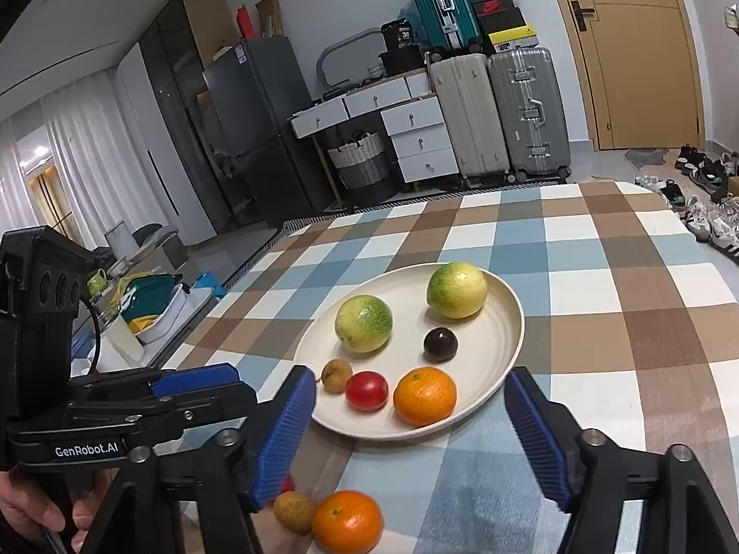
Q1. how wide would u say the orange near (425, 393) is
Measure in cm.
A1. 4.2

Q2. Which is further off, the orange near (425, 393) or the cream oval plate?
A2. cream oval plate

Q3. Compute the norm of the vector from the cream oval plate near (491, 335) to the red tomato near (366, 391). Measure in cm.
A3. 11.1

